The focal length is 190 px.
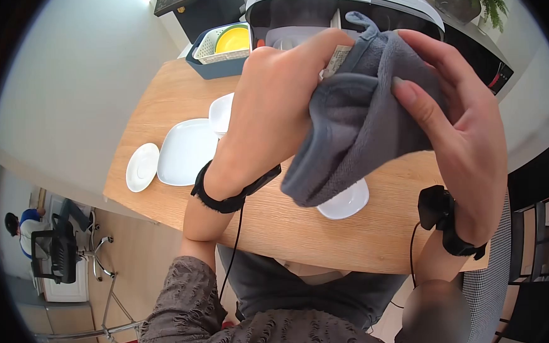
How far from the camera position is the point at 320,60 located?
0.323ft

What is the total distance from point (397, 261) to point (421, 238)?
0.07 metres

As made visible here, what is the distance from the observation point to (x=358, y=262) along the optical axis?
300mm

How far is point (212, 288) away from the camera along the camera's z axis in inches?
9.31

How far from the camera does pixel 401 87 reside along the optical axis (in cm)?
10.0

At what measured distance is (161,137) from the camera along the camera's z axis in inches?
19.52

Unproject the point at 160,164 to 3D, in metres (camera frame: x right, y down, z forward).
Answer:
(-0.288, -0.019, 0.427)

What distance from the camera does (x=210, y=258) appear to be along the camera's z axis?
28.8cm

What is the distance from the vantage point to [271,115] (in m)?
0.12

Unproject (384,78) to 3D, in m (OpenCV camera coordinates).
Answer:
(0.066, -0.057, 0.094)

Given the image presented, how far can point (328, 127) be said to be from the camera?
9.9 centimetres

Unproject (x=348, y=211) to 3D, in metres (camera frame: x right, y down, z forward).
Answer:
(0.126, 0.067, 0.307)

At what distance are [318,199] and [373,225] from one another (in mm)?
272

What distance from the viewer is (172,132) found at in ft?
1.47

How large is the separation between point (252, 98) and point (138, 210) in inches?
19.80
